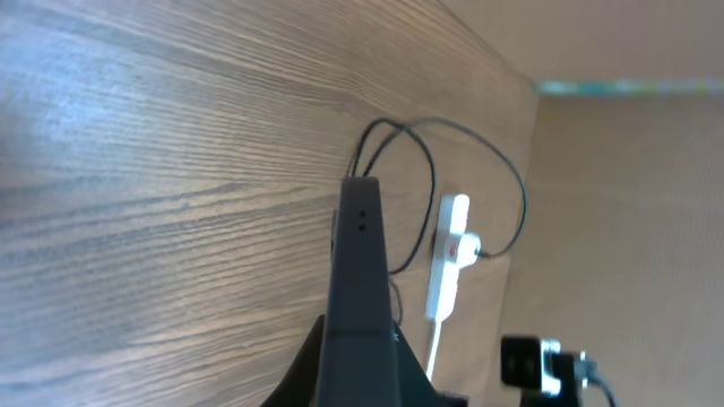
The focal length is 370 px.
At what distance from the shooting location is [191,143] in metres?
0.275

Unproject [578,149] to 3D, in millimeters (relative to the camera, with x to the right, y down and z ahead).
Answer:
(479, -121, 812)

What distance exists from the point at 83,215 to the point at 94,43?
106 millimetres

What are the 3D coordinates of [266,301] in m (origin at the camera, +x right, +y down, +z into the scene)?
(-0.093, 0.094, 0.355)

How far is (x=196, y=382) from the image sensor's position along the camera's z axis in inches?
12.25

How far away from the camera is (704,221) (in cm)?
67.7

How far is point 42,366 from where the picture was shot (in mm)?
228

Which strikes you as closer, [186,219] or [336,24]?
[186,219]

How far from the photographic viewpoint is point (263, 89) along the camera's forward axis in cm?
31.3

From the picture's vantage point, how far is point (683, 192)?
2.280 feet

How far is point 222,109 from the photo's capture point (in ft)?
0.948

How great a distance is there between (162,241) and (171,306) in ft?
0.176

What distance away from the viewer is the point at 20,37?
197 mm

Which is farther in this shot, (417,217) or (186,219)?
(417,217)

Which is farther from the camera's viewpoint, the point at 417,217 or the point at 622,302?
the point at 622,302

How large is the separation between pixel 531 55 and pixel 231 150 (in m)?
0.581

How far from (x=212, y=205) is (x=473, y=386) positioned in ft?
2.647

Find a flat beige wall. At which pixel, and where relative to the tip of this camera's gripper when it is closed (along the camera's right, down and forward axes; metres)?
(634, 204), offset (0.555, -0.034, 0.650)
